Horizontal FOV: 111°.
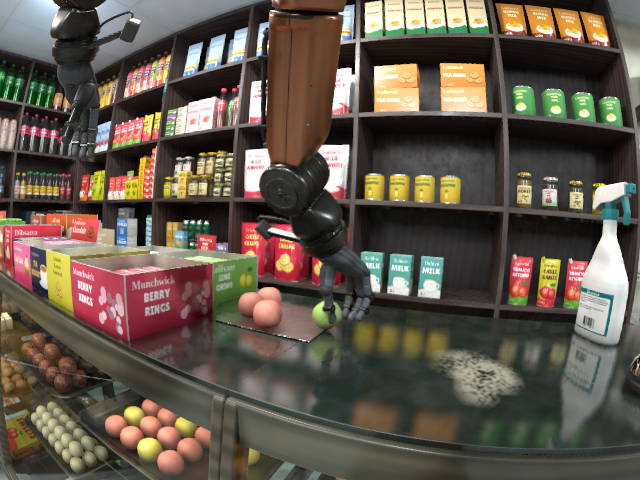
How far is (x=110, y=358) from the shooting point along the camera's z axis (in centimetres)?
38.2

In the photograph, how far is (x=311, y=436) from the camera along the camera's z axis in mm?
263

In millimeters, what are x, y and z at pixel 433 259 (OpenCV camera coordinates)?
(474, 81, 1329)

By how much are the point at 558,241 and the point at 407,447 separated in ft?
5.176

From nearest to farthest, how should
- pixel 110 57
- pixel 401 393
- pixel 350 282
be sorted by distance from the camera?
pixel 401 393, pixel 350 282, pixel 110 57

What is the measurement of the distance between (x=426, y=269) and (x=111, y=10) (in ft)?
7.845

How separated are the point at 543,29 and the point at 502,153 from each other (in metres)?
0.675

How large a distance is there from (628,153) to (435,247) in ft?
3.600

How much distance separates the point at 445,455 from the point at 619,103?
5.397 ft

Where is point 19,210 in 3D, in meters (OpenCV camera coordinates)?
(-2.693, -0.264, 2.100)

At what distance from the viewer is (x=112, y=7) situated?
4.702 ft

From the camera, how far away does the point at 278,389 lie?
0.315 meters

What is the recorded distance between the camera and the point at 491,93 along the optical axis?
1.439 m

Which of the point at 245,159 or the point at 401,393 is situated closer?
the point at 401,393

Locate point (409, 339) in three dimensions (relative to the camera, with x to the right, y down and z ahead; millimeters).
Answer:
(138, 153, 481)

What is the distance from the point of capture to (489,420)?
9.75 inches

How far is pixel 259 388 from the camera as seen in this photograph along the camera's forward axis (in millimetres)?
313

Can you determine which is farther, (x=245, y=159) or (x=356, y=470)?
(x=245, y=159)

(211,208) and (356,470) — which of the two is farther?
(211,208)

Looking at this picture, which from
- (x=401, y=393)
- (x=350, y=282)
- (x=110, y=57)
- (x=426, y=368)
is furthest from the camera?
(x=110, y=57)

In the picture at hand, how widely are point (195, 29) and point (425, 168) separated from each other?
176.5cm

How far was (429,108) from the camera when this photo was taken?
61.87 inches

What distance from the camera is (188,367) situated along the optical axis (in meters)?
0.341
